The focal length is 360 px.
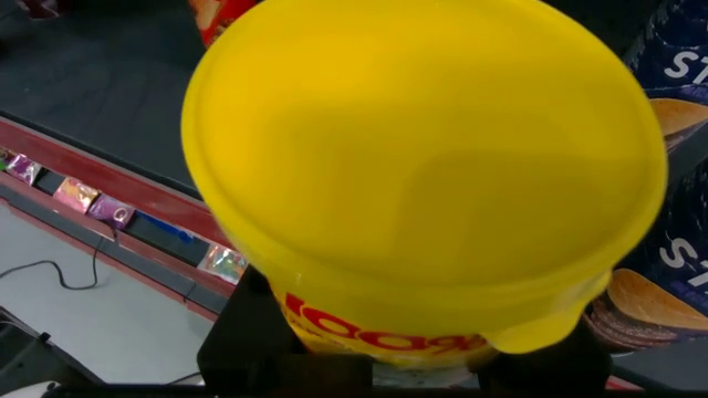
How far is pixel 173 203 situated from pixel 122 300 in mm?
1146

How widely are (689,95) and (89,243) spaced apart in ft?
5.077

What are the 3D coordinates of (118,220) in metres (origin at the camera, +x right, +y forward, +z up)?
(-0.531, 0.822, -0.046)

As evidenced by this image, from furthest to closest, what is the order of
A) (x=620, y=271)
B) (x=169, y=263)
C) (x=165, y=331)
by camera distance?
(x=165, y=331) → (x=169, y=263) → (x=620, y=271)

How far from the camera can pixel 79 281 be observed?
130.0 cm

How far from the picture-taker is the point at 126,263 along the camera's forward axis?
1224mm

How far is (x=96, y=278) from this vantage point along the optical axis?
1.299 metres

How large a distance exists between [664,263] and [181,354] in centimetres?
129.2

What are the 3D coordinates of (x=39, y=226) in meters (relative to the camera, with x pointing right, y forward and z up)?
(-1.158, 1.340, -0.095)

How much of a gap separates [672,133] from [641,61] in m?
0.057

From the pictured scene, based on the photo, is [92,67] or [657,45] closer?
[657,45]

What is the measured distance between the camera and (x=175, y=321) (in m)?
1.204

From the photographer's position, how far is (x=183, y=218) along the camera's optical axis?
0.355 metres

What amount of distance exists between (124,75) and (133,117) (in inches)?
3.22

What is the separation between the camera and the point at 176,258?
30.48 inches

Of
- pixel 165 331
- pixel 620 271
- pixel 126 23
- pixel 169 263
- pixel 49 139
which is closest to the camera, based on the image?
pixel 620 271

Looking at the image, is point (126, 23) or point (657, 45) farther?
point (126, 23)

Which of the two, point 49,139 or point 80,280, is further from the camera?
point 80,280

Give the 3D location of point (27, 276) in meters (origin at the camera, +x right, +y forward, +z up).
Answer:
(-1.189, 1.327, -0.279)

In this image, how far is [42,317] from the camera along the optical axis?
49.52 inches

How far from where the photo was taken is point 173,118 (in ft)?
1.320

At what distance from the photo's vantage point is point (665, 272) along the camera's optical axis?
0.165 metres

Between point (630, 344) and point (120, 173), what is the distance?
441 mm
